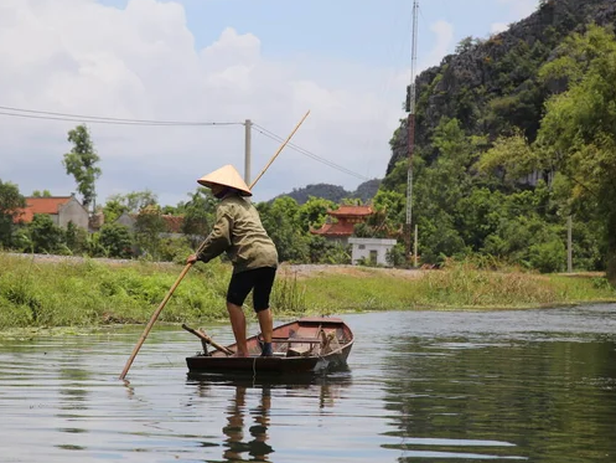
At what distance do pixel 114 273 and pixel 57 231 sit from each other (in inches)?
1447

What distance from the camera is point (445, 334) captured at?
18.5m

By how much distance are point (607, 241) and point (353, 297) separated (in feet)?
70.0

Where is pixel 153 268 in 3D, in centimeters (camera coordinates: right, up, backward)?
(-370, -89, -2533)

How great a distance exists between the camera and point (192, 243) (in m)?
62.4

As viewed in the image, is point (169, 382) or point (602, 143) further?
point (602, 143)

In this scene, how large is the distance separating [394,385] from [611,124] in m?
36.4

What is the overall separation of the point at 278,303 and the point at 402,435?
1670 cm

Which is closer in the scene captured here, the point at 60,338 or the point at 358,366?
the point at 358,366

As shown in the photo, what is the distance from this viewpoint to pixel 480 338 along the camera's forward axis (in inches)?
694

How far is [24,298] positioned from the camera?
1686 cm

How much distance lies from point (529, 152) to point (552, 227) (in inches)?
1134

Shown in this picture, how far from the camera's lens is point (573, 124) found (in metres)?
45.0

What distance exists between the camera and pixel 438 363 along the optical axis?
12.6m

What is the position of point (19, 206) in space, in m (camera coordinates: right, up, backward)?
(-15.74, 1.35, -57.77)

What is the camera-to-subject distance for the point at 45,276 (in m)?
19.5

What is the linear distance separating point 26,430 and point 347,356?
6.32m

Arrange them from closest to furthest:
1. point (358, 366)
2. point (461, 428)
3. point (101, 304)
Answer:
point (461, 428) < point (358, 366) < point (101, 304)

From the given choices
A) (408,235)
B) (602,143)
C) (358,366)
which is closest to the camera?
(358,366)

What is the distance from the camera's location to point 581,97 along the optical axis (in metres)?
44.6

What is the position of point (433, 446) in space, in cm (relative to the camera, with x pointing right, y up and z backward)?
(72, -123, -613)

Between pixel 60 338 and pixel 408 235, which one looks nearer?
pixel 60 338

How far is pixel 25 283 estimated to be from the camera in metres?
17.0
